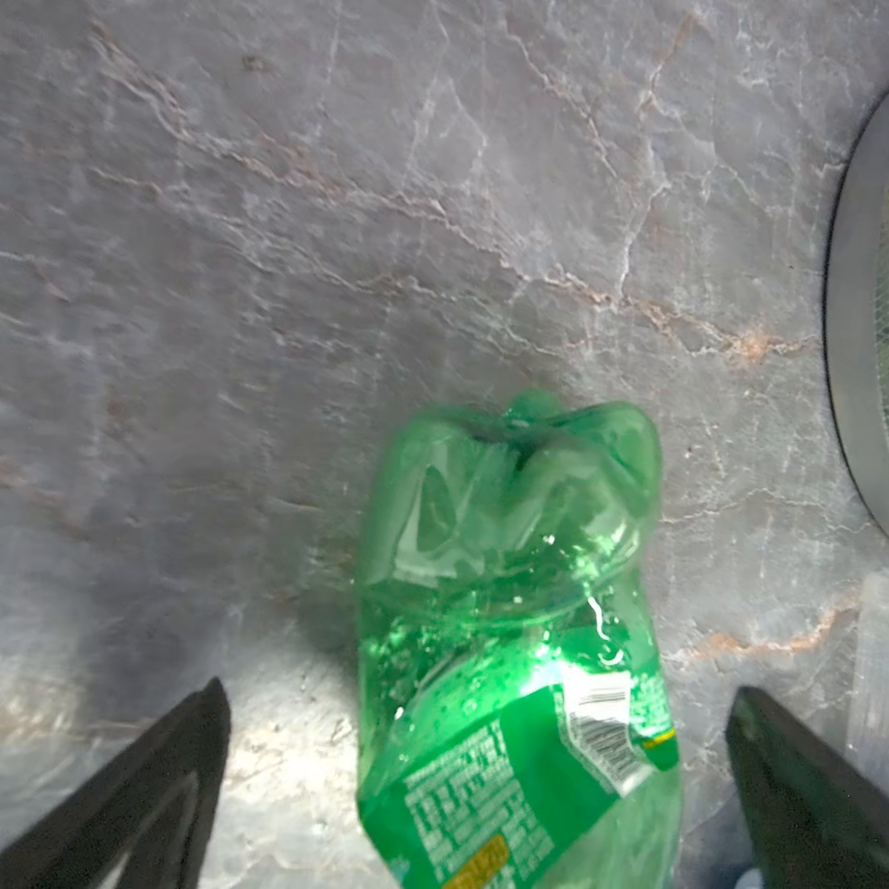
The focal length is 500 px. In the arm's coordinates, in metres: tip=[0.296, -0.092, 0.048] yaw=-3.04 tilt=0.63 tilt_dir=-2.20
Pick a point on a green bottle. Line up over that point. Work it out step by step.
Green bottle: at (516, 782)
Going straight down, the gripper lands at: (441, 704)
Error right in the picture ≈ 0.019 m
Error up in the picture ≈ -0.022 m
Picture right, in the arm's axes = (cos(yaw), sin(yaw)) = (cos(-3.04), sin(-3.04)) = (-0.995, -0.101)
Picture up, in the arm's axes = (-sin(yaw), cos(yaw)) = (0.101, -0.995)
Move = error right × picture right + error up × picture up = 0.019 × (-0.995, -0.101) + (-0.022) × (0.101, -0.995) = (-0.021, 0.020) m
Goal = tip + move = (0.296, -0.092) + (-0.021, 0.020) = (0.275, -0.072) m
Distance to move = √((-0.021)² + 0.020²) = 0.029 m
Lined up already (within 0.02 m)? 0.029 ≥ 0.02, so no
